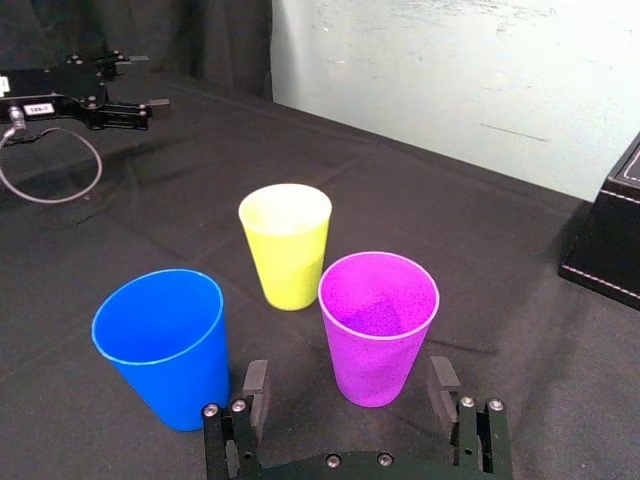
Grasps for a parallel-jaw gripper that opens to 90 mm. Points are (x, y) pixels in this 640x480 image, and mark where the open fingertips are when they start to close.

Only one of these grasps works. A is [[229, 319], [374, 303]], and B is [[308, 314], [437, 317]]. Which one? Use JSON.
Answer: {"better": "B", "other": "slips"}

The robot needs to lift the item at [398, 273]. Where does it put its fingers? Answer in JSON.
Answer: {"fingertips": [[301, 316], [449, 337]]}

